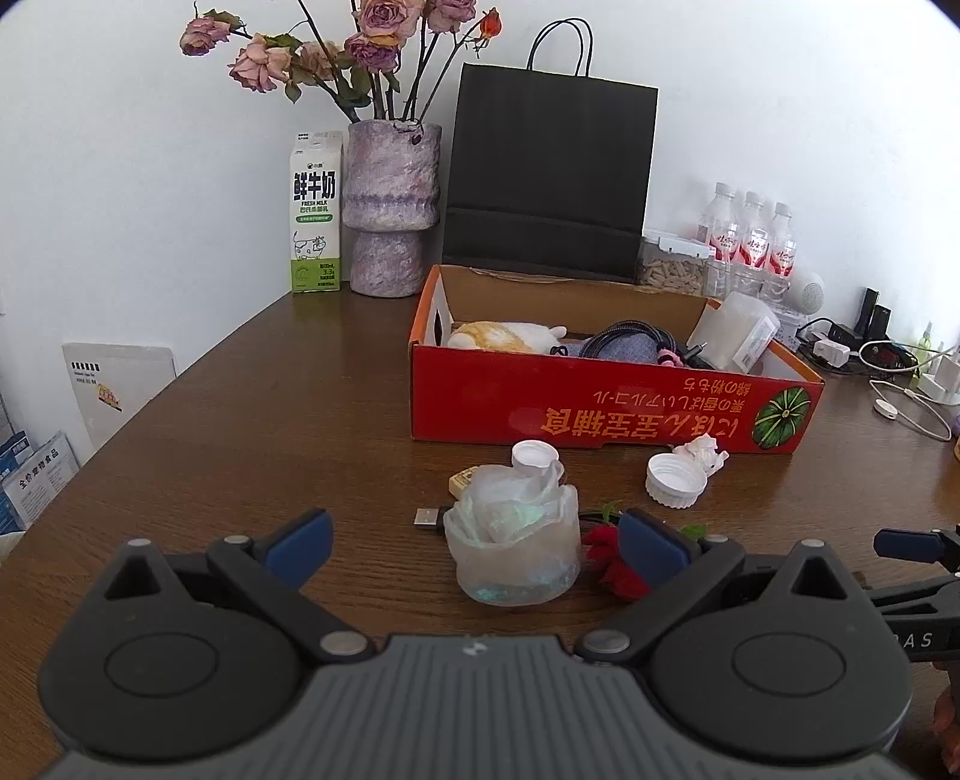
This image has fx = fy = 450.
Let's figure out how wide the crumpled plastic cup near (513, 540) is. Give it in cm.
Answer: 5.4 centimetres
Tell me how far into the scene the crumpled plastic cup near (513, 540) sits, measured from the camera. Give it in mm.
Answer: 167 millimetres
